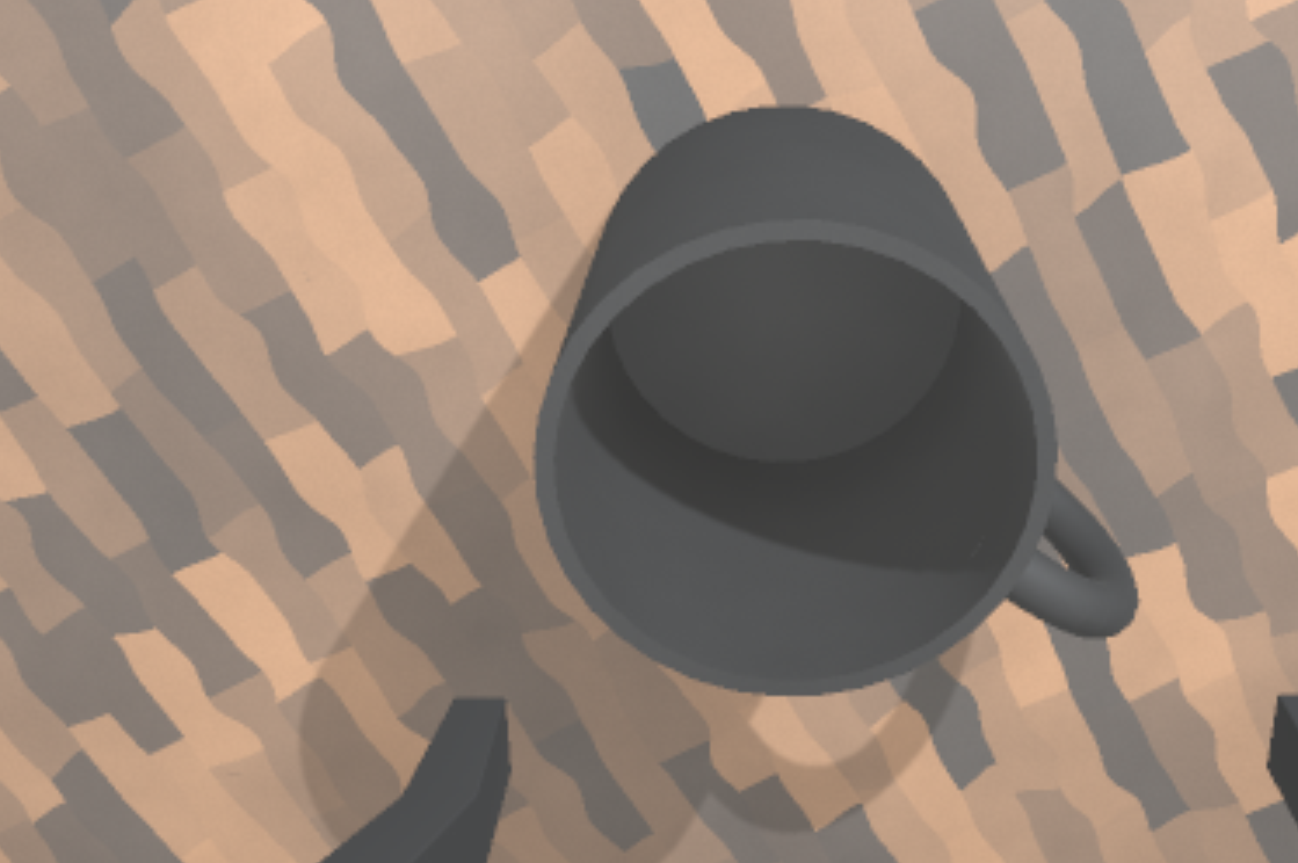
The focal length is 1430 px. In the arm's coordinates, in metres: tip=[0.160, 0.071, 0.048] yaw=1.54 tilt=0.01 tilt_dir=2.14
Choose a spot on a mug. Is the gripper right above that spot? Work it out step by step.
Mug: pixel (805, 422)
Going straight down, the gripper lands at: (834, 360)
Error right in the picture ~ -0.006 m
Error up in the picture ~ -0.014 m
Picture right, in the arm's axes = (cos(yaw), sin(yaw)) = (cos(1.54), sin(1.54)) = (0.031, 1.000)
Picture up, in the arm's axes = (-sin(yaw), cos(yaw)) = (-1.000, 0.031)
Move = error right * picture right + error up * picture up = -0.006 * (0.031, 1.000) + (-0.014) * (-1.000, 0.031) = (0.014, -0.006) m
Goal = tip + move = (0.160, 0.071) + (0.014, -0.006) = (0.174, 0.065) m
Length of the move = sqrt(0.014**2 + (-0.006)**2) = 0.015 m
Lined up (within 0.02 m)? 0.015 < 0.02, so yes
